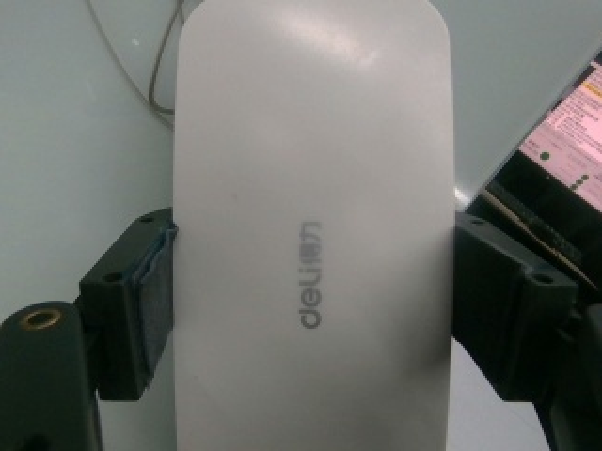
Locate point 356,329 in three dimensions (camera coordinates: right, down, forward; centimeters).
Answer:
(1.2, 2.2, 8.9)

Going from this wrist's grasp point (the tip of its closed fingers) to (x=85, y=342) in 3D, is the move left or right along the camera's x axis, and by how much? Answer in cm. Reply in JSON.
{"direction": "left", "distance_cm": 3.6}

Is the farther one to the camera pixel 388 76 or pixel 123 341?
pixel 388 76

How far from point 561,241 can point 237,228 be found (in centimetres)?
146.2

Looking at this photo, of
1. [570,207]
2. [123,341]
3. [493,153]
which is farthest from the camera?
[570,207]

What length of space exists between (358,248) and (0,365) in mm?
66

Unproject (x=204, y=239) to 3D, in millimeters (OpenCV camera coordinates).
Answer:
(-21, 3, 88)

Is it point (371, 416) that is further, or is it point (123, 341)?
point (371, 416)

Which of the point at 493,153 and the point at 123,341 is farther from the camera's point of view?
the point at 493,153

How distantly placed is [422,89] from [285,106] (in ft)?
0.10

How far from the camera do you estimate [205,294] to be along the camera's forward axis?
0.288 ft

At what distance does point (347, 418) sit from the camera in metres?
0.09

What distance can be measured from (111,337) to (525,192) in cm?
160.8

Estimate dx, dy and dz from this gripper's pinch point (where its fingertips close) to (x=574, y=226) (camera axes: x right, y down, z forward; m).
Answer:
(0.839, -0.004, 1.198)

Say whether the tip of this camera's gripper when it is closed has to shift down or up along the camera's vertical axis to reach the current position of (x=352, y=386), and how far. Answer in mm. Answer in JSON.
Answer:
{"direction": "down", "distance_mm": 28}

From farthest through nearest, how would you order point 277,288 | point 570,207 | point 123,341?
point 570,207 → point 277,288 → point 123,341

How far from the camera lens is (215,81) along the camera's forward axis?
0.293 feet

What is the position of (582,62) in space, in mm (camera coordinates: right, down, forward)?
(80, -47, 122)

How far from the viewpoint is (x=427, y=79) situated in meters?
0.09

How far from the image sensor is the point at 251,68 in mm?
90

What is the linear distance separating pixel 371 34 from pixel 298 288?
59mm

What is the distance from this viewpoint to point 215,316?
0.09 meters

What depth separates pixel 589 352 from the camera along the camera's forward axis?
0.208 ft

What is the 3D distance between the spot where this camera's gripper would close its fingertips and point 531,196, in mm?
1540

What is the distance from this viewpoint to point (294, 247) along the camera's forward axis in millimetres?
88

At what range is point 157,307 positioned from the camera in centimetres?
7.8

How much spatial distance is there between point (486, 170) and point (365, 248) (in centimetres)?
5.7
